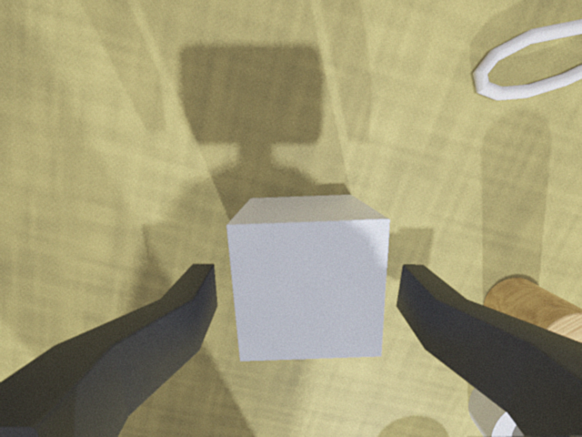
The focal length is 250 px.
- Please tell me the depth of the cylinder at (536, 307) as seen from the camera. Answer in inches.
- 4.6 in
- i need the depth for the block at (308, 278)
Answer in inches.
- 3.3 in
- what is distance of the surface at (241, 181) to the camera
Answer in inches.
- 4.9 in
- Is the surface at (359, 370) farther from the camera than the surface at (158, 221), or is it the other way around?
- the surface at (359, 370)
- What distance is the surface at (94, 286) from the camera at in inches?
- 5.4 in
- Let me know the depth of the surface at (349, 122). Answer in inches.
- 4.7 in
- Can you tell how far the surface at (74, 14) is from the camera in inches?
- 4.2 in
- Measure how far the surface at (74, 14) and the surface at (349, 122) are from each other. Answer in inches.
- 5.0 in
